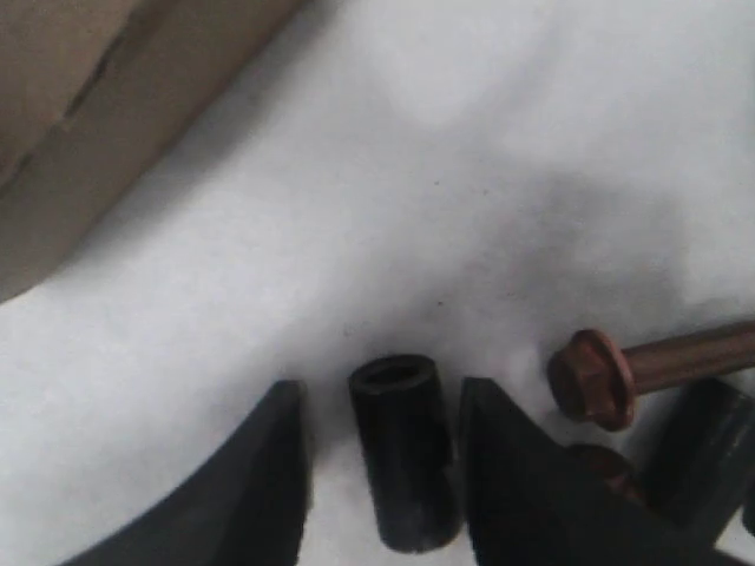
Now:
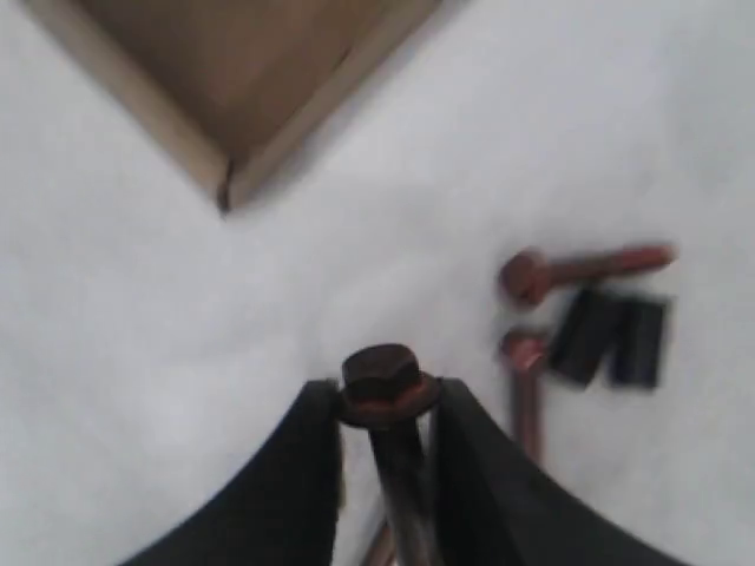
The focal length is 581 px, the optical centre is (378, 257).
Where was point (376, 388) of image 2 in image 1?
moved
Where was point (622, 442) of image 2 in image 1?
out of view
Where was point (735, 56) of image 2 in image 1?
out of view
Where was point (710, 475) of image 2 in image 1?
out of view
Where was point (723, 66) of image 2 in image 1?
out of view
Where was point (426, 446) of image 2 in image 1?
on the gripper
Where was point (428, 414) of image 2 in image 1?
on the gripper
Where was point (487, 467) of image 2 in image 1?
on the gripper
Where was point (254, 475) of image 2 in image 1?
on the gripper
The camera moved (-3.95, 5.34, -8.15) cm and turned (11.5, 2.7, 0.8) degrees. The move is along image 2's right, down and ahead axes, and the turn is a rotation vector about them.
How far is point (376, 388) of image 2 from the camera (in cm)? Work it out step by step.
Match in image 1: it moved, so can't triangulate
Depth by eye ≈ 10.4 cm
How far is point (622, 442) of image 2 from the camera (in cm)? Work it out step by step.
Match in image 1: out of view, so can't triangulate
Depth by eye ≈ 21.2 cm
